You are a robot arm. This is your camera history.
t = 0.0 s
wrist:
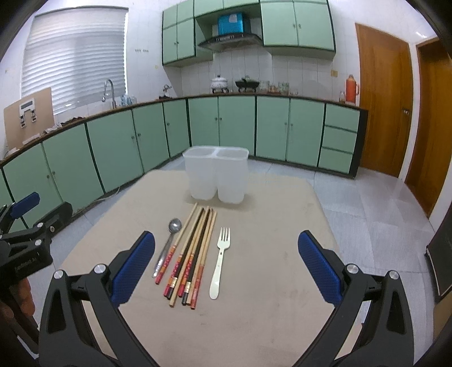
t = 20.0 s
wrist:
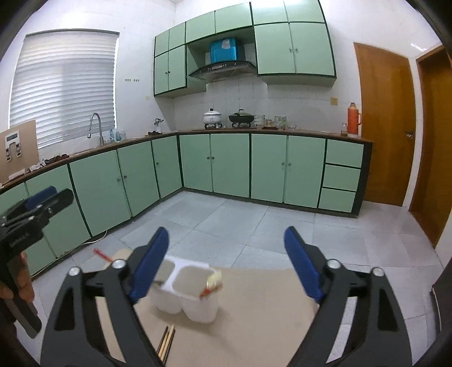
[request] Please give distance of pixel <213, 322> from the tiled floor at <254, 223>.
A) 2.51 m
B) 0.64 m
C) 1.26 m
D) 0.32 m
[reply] C
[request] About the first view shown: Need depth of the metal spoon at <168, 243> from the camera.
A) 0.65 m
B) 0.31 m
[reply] B
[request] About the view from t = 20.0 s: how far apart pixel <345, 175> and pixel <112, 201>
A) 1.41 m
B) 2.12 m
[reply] B
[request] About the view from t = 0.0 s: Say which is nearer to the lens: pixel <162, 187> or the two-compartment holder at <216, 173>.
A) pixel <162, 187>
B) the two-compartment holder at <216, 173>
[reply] B
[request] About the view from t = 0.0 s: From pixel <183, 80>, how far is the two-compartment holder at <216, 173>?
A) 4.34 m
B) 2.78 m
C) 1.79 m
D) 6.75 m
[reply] B
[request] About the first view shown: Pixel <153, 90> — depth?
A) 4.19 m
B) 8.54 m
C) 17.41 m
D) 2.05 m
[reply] D
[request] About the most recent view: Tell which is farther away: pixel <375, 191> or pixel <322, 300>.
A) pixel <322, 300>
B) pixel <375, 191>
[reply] B
